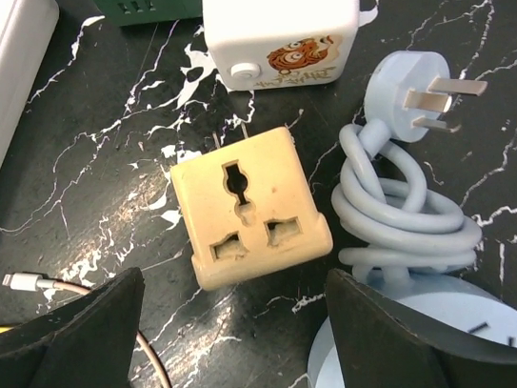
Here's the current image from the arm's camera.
compared to the beige adapter at (254, 221), the white power strip at (2, 32) is more to the left in this shot.
Toward the beige adapter at (254, 221), the white power strip at (2, 32) must move in the image in this vertical direction: down.
